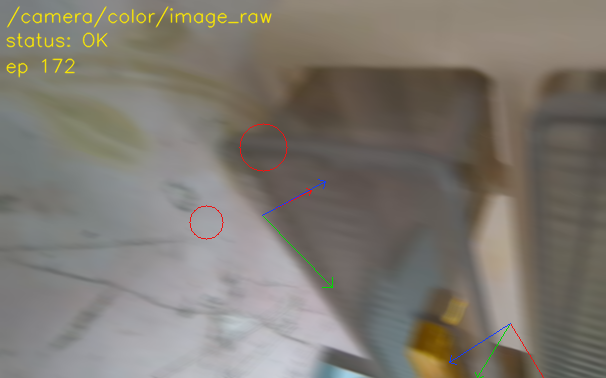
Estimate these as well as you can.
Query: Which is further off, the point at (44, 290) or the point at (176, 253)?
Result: the point at (176, 253)
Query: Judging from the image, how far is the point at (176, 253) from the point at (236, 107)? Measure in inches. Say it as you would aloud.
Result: two inches
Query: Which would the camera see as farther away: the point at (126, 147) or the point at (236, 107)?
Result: the point at (236, 107)
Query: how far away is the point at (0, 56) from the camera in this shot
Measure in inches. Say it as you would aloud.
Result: four inches
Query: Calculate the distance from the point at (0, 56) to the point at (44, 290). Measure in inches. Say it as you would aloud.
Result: two inches
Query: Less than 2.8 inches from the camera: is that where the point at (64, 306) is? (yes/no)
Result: no
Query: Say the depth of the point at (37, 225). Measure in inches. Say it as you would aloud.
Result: five inches
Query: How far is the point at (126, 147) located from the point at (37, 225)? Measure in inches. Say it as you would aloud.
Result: one inch
